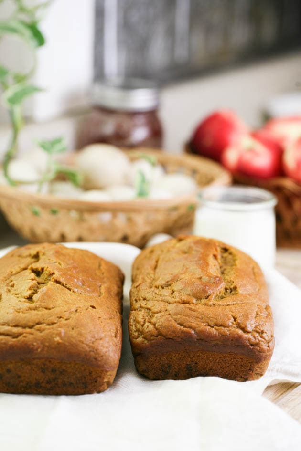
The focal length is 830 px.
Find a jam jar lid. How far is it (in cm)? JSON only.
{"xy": [125, 94], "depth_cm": 84.7}
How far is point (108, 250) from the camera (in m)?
0.658
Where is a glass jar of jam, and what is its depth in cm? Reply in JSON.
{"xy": [123, 115], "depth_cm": 85.9}
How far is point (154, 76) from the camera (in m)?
1.125
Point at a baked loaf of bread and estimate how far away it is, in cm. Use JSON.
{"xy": [199, 312], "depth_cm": 55.6}
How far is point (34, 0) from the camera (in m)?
0.820
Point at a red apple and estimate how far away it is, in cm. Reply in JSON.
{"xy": [252, 159], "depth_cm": 80.5}
